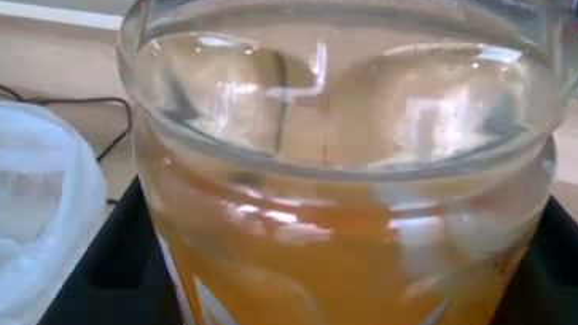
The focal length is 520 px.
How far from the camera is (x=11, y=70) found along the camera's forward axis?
2.718 feet

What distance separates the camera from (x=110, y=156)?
675mm

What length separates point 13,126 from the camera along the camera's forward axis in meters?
0.567

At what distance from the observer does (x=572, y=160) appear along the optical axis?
67.8cm

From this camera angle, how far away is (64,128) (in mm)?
560

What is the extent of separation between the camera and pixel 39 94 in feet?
2.707

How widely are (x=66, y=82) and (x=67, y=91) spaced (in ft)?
0.052

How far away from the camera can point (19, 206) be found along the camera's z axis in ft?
1.827

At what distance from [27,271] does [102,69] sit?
1.483 feet

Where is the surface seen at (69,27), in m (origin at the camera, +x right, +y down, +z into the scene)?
(-0.325, -0.199, 0.763)

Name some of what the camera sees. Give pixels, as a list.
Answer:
- bottle (338,184)

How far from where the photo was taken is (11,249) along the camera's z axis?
1.617 ft

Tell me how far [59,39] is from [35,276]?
0.488 meters

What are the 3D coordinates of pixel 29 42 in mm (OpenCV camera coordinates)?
(-399, -185, 793)
